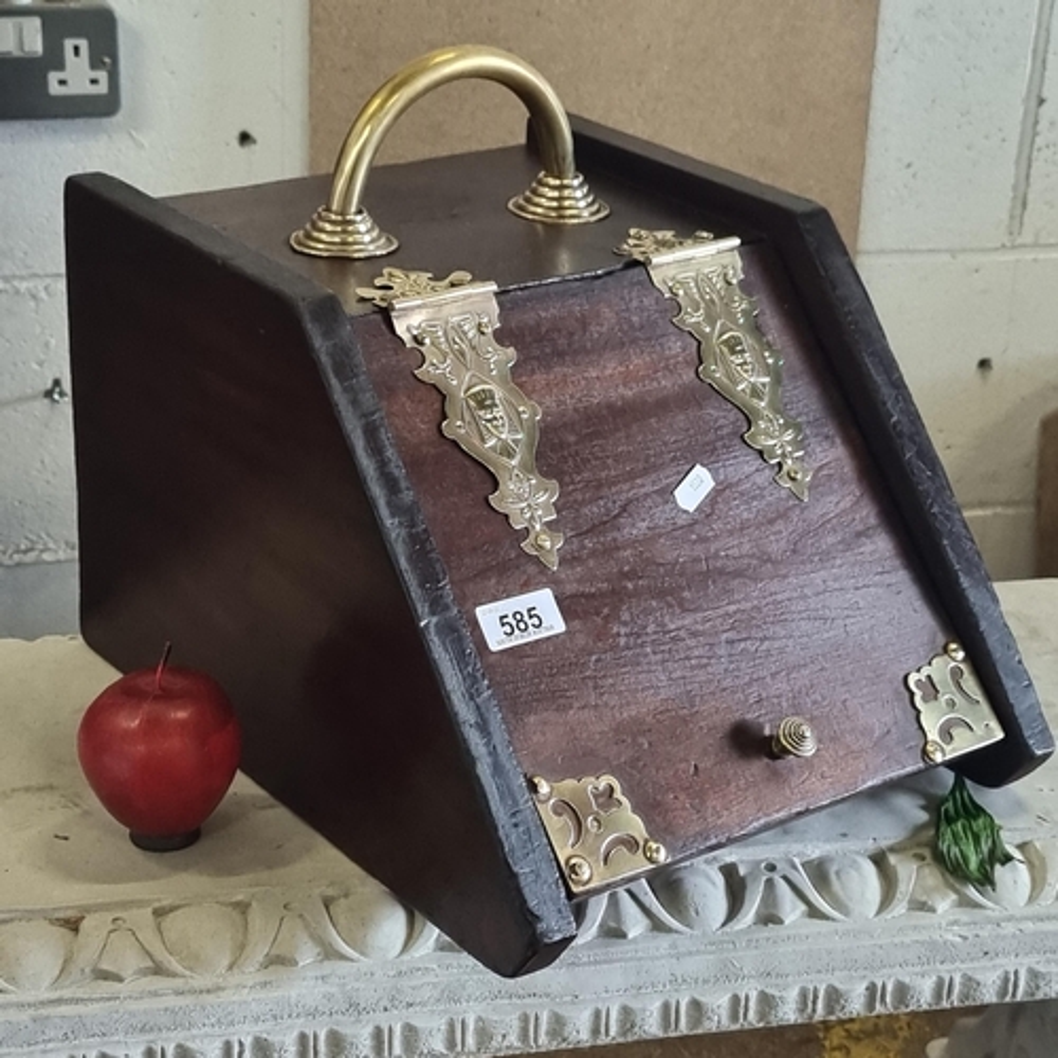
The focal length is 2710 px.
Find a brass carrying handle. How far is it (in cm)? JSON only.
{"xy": [388, 108], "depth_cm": 123.9}
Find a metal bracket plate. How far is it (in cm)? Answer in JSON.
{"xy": [477, 390], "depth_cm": 120.1}
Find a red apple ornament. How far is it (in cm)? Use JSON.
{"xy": [159, 752], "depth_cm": 118.5}
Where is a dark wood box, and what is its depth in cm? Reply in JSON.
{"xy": [405, 536], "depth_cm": 114.0}
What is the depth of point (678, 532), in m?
1.230
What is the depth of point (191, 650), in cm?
129.9
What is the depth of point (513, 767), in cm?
113.8
